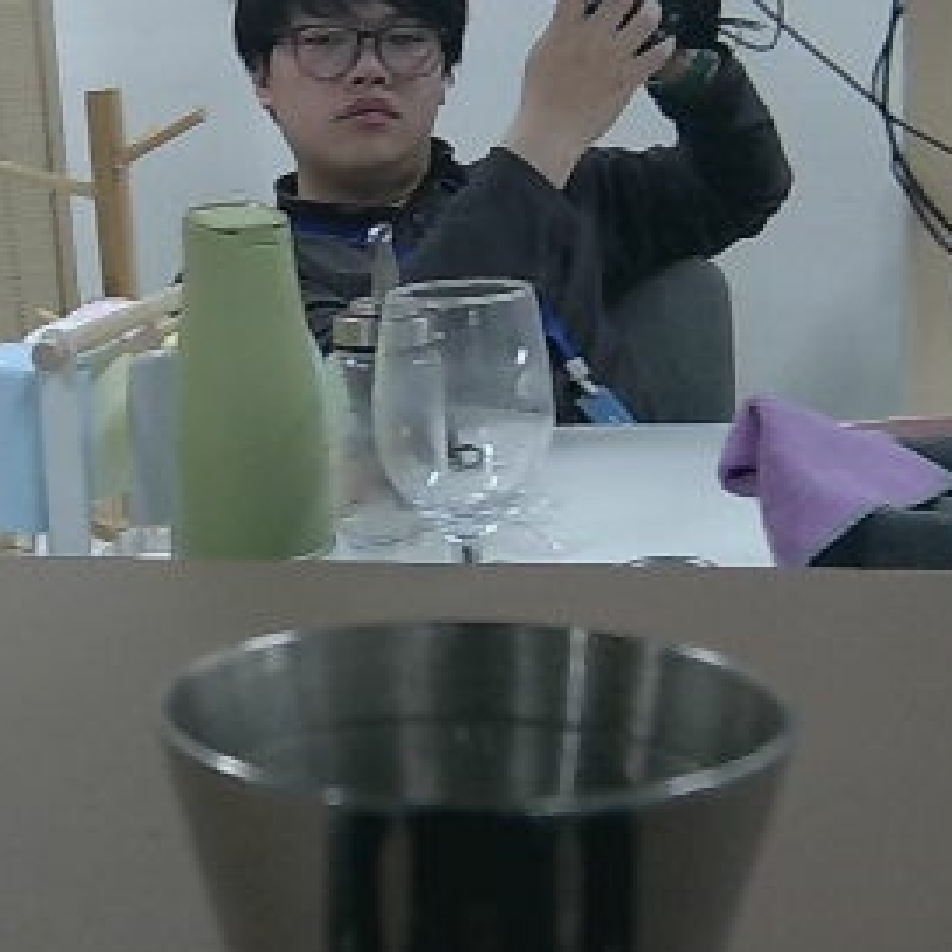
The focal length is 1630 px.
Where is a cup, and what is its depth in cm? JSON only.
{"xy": [467, 922], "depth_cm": 13.6}
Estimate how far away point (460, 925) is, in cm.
13.6
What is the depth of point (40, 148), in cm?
210.2
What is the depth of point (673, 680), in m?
0.189
